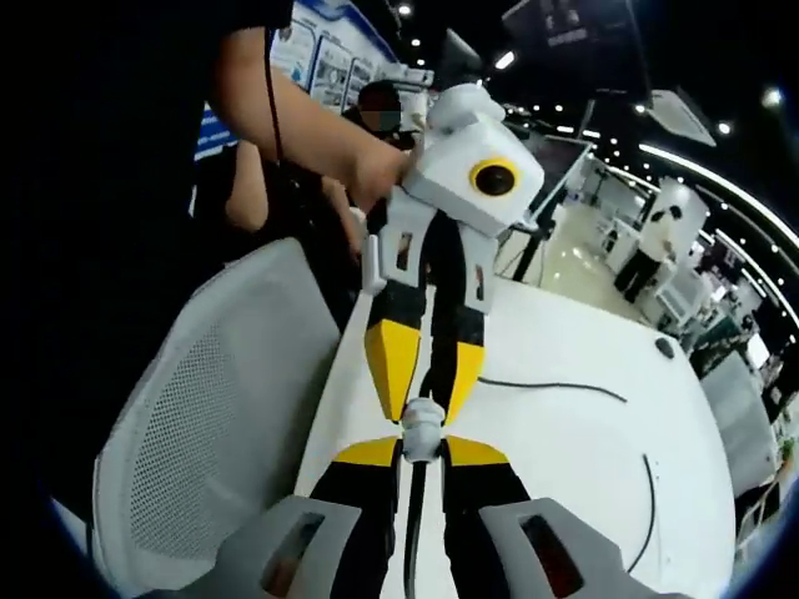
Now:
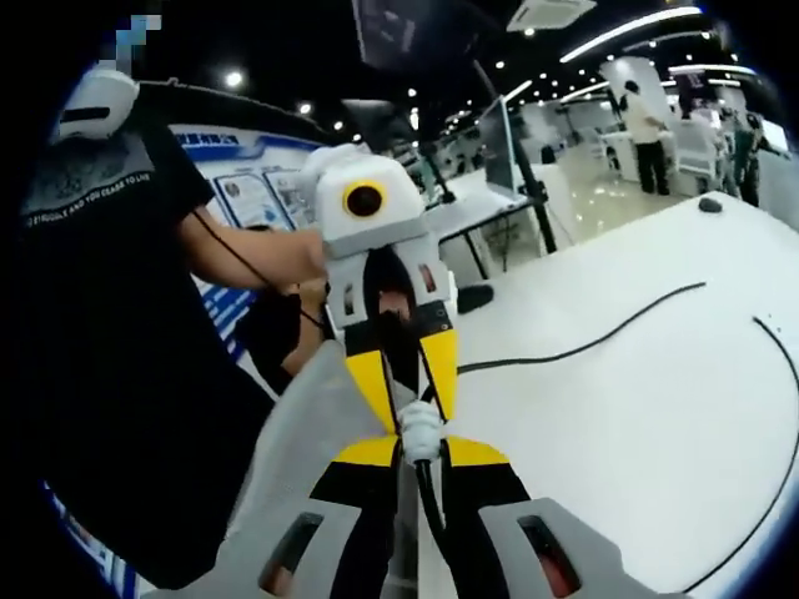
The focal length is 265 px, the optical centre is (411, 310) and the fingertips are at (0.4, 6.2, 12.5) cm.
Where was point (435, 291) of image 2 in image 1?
[481, 301]
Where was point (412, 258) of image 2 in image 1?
[473, 253]
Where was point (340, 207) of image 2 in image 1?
[470, 165]
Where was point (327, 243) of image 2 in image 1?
[416, 176]
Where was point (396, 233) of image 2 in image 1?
[476, 220]
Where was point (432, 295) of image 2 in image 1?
[478, 303]
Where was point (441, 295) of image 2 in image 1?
[484, 307]
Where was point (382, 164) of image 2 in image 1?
[532, 163]
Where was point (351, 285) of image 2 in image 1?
[410, 235]
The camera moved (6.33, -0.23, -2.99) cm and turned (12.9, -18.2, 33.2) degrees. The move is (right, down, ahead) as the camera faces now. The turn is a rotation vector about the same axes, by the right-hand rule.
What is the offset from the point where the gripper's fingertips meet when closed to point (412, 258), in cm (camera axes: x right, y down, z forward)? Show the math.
Same point in image 1: (473, 253)
Lens distortion: small
With the camera's turn undone = (473, 253) rotated by (-12.9, 18.2, -33.2) degrees = (533, 257)
Disparity in x = 533 - 412 = 121 px
Pixels from centre = 533 - 411 = 122 px
Depth = (focal length × move right - pixels from centre × move ahead) / disparity = (265 × 6.33 - 122 × (-2.99)) / 121 = (1677.45 - (-364.78)) / 121 = 2042.23 / 121 = 16.9 cm
Right of the camera = (x - centre x) × depth / focal length = (412 - 411) × 16.9 / 265 = 0.1 cm
Down from the camera = (y - centre y) × depth / focal length = (258 - 310) × 16.9 / 265 = -3.3 cm
Offset = (right, down, depth) - fingertips = (0.1, -3.3, 16.9) - (0.4, 6.2, 12.5) = (-0.3, -9.5, 4.4) cm
If I closed now, would that point be between the fingertips? no
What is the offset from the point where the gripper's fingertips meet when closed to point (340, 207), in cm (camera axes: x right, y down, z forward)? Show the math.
Same point in image 1: (470, 165)
Lens distortion: significant, but it mostly cancels in the depth
With the camera's turn undone = (470, 165) rotated by (-12.9, 18.2, -33.2) degrees = (477, 194)
Disparity in x = 477 - 340 = 137 px
Pixels from centre = 477 - 411 = 66 px
Depth = (focal length × move right - pixels from centre × move ahead) / disparity = (265 × 6.33 - 66 × (-2.99)) / 137 = (1677.45 - (-197.34)) / 137 = 1874.79 / 137 = 13.7 cm
Right of the camera ≈ -4.0 cm
Down from the camera ≈ -5.8 cm
Offset = (right, down, depth) - fingertips = (-4.0, -5.8, 13.7) - (0.4, 6.2, 12.5) = (-4.4, -12.0, 1.2) cm
If I closed now, would that point be between the fingertips? no
